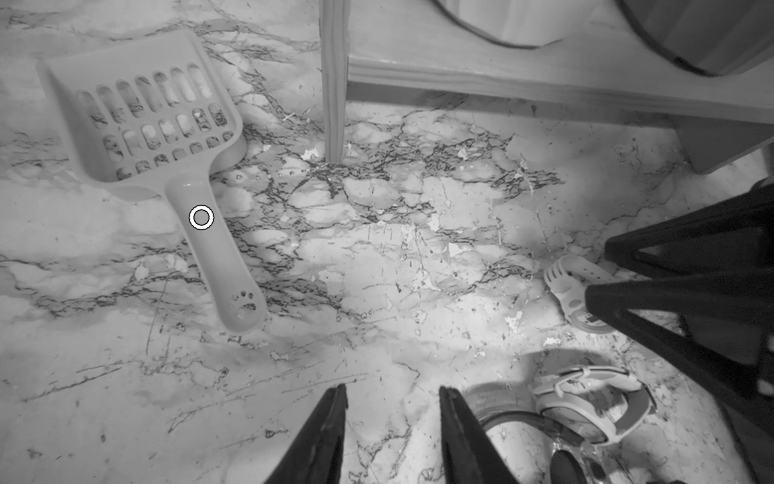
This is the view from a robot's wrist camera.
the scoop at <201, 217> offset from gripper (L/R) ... left 10.9cm
